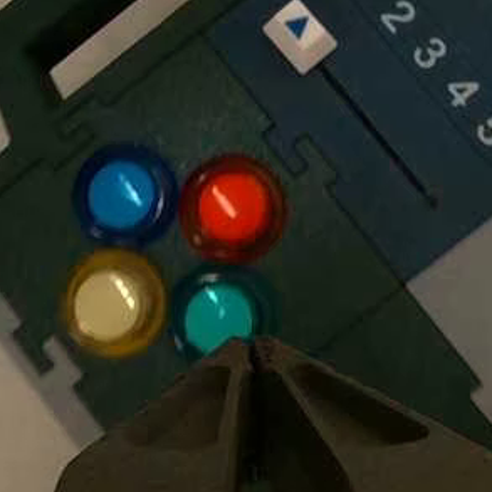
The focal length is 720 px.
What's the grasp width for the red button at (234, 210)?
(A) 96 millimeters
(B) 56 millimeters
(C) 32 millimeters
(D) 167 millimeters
C
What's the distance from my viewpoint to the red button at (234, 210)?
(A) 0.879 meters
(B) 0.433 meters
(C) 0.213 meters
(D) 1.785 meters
C
